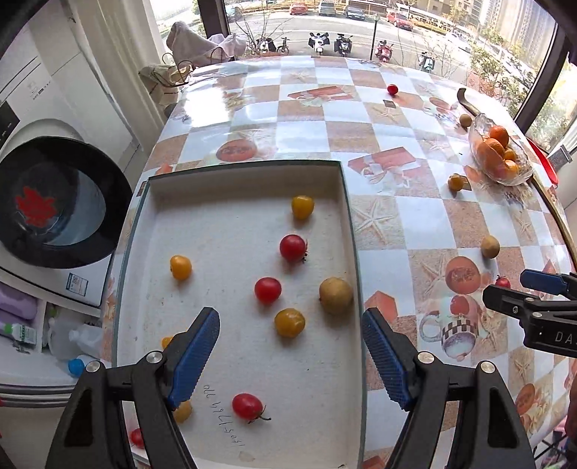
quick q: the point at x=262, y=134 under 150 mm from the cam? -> no
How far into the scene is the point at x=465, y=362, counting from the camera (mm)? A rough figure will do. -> 150 mm
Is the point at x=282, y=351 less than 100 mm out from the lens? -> no
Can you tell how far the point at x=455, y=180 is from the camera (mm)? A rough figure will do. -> 223 mm
